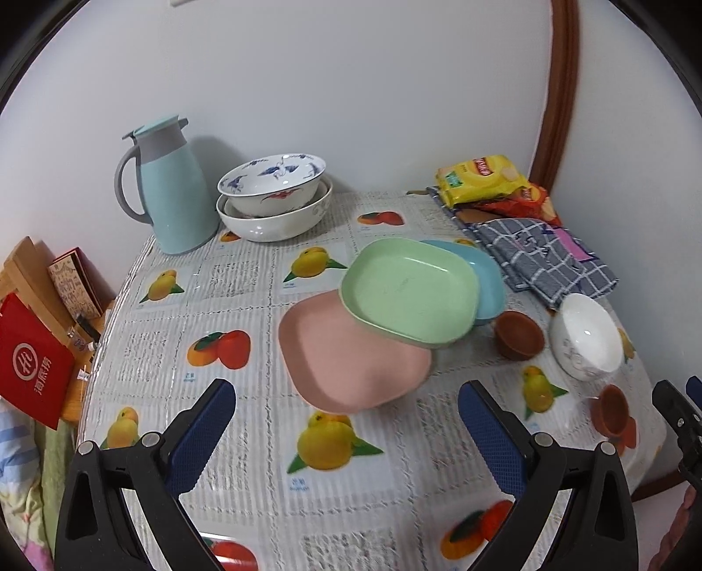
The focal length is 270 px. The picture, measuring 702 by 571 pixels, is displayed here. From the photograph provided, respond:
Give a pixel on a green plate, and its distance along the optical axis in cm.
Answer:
[410,292], 30.1 cm

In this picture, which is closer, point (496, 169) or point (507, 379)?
point (507, 379)

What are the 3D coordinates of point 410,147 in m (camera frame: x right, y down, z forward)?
(0.135, -0.336, 0.491)

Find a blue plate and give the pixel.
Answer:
[481, 272]

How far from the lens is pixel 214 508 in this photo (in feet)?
0.568

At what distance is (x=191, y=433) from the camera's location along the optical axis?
71 mm

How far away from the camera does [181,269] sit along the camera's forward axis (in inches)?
14.94

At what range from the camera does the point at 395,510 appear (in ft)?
0.593

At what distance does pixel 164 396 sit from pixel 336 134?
52.0 centimetres

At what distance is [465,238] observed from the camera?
1.398ft

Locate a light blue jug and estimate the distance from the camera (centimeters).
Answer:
(169,189), 32.8 centimeters

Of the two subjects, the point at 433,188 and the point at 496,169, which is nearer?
the point at 496,169

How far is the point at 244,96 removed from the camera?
1.164ft

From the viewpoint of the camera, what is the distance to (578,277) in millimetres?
327

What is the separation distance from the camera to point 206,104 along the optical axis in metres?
0.344

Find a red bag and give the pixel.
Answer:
(31,365)

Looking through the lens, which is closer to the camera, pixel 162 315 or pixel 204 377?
pixel 204 377

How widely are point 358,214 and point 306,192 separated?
12.9 centimetres

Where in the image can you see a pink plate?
(351, 365)

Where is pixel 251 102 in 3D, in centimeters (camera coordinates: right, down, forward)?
(-17.4, -37.1, 36.9)

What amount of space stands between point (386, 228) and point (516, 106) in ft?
1.594

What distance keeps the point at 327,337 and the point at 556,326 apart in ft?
0.931

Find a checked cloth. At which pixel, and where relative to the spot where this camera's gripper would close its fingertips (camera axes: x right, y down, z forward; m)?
(544, 259), offset (0.331, -0.112, 0.226)
